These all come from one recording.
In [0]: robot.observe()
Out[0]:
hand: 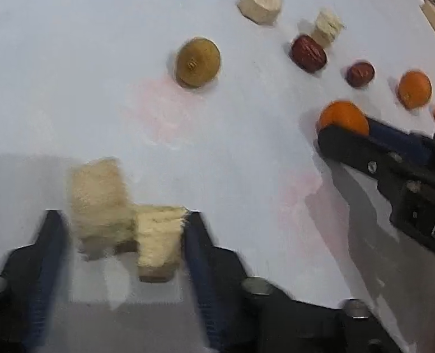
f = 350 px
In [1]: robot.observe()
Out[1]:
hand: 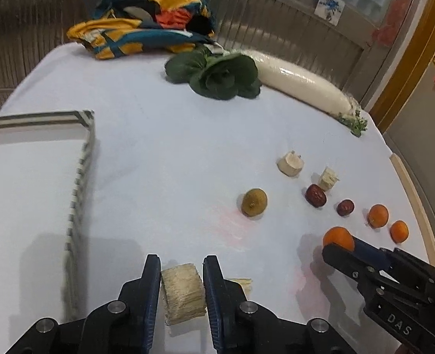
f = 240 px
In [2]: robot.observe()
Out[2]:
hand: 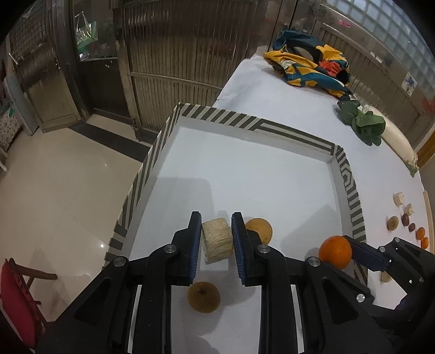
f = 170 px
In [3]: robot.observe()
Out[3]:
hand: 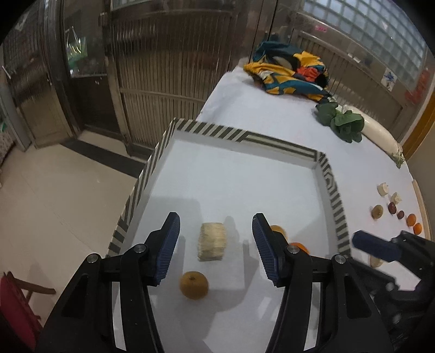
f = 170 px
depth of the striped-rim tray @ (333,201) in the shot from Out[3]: 17.3 centimetres
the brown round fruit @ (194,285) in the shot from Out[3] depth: 10.9 centimetres
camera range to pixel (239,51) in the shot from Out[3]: 50.4 centimetres
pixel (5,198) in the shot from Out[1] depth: 14.6 centimetres
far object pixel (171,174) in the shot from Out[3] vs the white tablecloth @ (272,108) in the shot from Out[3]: The white tablecloth @ (272,108) in the shot from Out[3]
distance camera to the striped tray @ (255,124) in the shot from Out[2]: 18.2 centimetres
